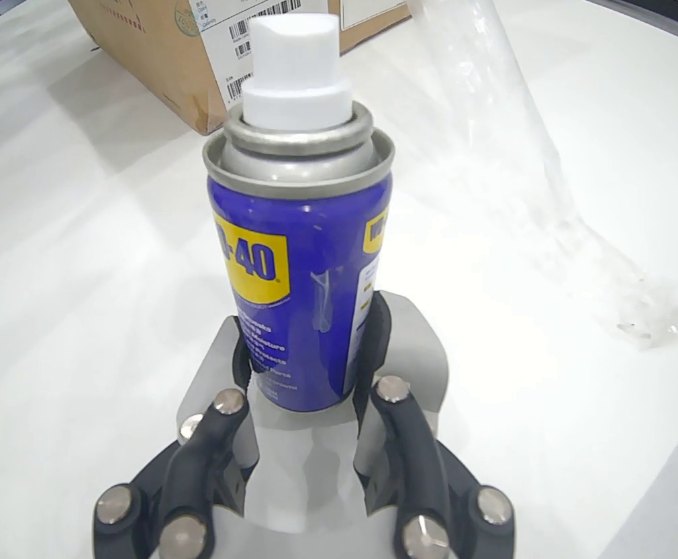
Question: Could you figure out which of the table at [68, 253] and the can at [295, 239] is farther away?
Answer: the table

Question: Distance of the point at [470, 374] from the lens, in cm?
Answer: 14.1cm

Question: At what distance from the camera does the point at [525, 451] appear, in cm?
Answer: 12.5cm

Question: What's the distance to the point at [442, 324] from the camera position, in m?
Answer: 0.154m

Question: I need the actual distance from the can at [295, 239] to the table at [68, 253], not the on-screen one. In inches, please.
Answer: 8.3in

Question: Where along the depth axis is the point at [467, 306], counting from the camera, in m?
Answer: 0.158m

